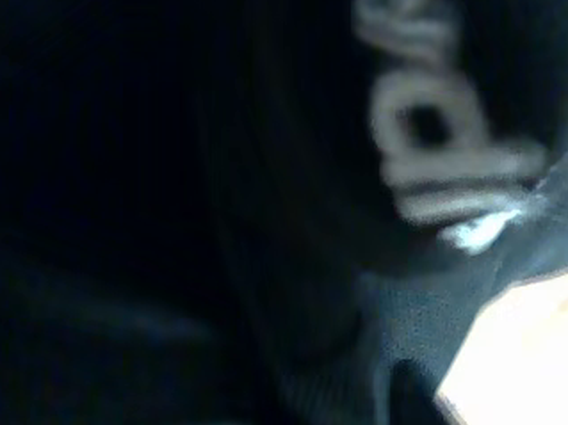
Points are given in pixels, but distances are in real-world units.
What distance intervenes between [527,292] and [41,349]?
0.411ft

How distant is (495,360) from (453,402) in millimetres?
18

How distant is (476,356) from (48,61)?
5.23 inches

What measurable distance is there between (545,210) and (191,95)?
3.93 inches

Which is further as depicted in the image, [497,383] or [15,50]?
[497,383]

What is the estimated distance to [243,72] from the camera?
0.110 metres

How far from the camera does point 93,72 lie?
0.107 metres

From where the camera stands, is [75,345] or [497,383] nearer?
[75,345]

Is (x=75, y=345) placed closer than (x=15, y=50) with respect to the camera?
No

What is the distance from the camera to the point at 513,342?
0.550 ft

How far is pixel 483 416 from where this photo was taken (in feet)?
0.584

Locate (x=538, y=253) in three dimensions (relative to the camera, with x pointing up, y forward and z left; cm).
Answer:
(-1.2, 15.7, -7.2)

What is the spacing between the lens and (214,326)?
130 mm

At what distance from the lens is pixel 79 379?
0.127m

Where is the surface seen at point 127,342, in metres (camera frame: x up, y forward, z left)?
(-0.027, 0.128, 0.032)

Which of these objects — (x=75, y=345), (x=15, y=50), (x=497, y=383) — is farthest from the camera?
(x=497, y=383)

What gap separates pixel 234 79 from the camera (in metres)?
0.110

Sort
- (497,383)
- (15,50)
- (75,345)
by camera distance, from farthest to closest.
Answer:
(497,383)
(75,345)
(15,50)

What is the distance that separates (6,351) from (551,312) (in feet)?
0.469

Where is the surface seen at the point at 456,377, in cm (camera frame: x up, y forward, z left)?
(-4.9, 16.7, -5.1)

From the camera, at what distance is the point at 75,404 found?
0.128 metres

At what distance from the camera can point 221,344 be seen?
131 millimetres

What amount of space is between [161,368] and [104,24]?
72 millimetres
